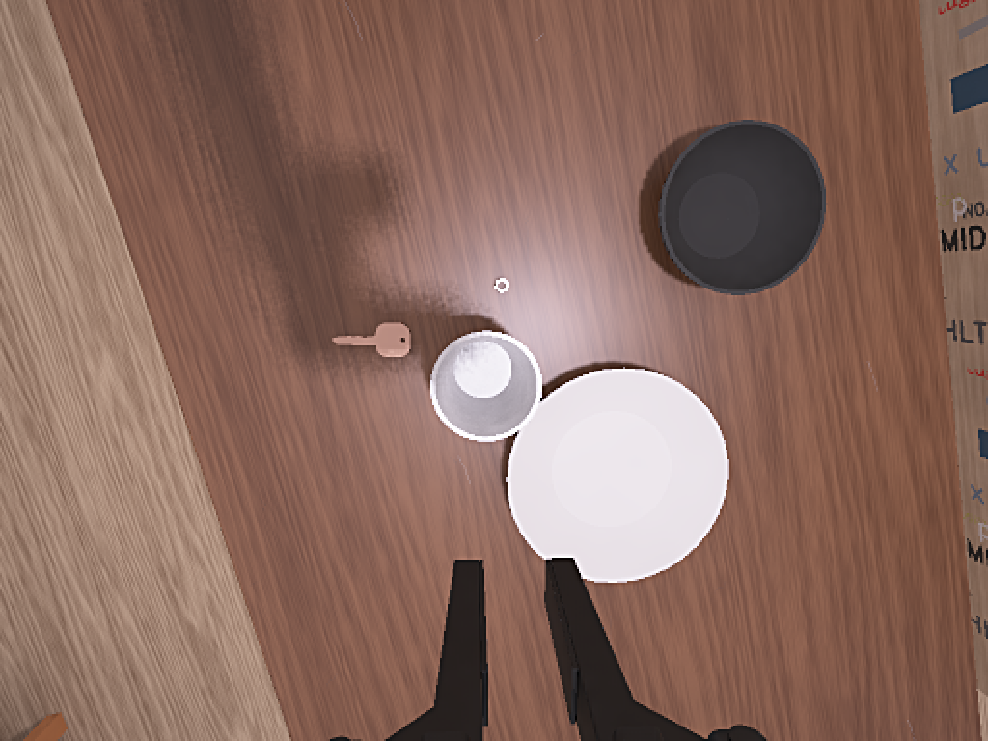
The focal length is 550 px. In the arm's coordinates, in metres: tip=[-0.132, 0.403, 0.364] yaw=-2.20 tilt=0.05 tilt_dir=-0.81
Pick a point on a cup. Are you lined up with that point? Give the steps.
Cup: pixel (485, 386)
Where the gripper would land: (481, 373)
Error right in the image ≈ 0.003 m
Error up in the image ≈ -0.011 m
Image right, in the arm's axes = (cos(yaw), sin(yaw)) = (cos(-2.20), sin(-2.20)) = (-0.589, -0.808)
Image up, in the arm's axes = (-sin(yaw), cos(yaw)) = (0.808, -0.589)
Move = error right * image right + error up * image up = 0.003 * (-0.589, -0.808) + (-0.011) * (0.808, -0.589) = (-0.011, 0.004) m
Target = tip + move = (-0.132, 0.403) + (-0.011, 0.004) = (-0.143, 0.407) m
Distance to move = sqrt((-0.011)^2 + 0.004^2) = 0.012 m
Lined up (within 0.02 m)? 0.012 < 0.02, so yes
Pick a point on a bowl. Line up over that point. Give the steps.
Bowl: pixel (741, 207)
Where the gripper would land: (481, 373)
Error right in the image ≈ 0.199 m
Error up in the image ≈ 0.126 m
Image right, in the arm's axes = (cos(yaw), sin(yaw)) = (cos(-2.20), sin(-2.20)) = (-0.589, -0.808)
Image up, in the arm's axes = (-sin(yaw), cos(yaw)) = (0.808, -0.589)
Move = error right * image right + error up * image up = 0.199 * (-0.589, -0.808) + 0.126 * (0.808, -0.589) = (-0.015, -0.235) m
Target = tip + move = (-0.132, 0.403) + (-0.015, -0.235) = (-0.147, 0.168) m
Distance to move = sqrt((-0.015)^2 + (-0.235)^2) = 0.235 m
Already lined up (within 0.02 m)? 0.235 >= 0.02, so no
